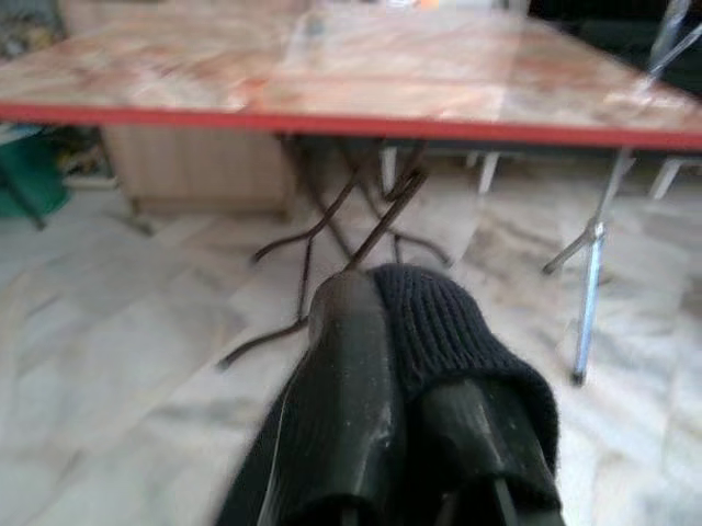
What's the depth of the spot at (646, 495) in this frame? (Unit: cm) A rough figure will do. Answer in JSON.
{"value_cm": 86}

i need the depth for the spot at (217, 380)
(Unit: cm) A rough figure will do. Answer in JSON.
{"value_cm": 100}

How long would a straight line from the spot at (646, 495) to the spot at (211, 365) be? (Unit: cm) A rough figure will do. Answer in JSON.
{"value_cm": 94}

